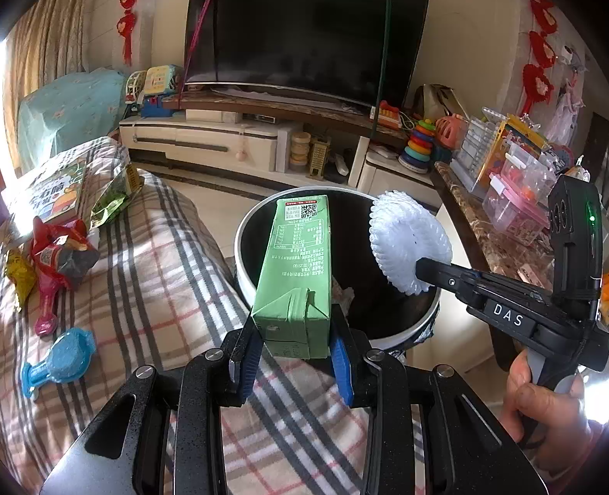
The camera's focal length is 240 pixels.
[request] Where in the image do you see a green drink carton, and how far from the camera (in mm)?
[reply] (x=296, y=271), 106 mm
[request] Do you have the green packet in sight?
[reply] Yes
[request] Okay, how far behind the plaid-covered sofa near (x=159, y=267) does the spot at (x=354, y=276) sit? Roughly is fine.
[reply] Approximately 158 mm
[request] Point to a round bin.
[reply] (x=244, y=244)
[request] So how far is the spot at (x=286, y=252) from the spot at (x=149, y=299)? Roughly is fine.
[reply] Approximately 138 mm
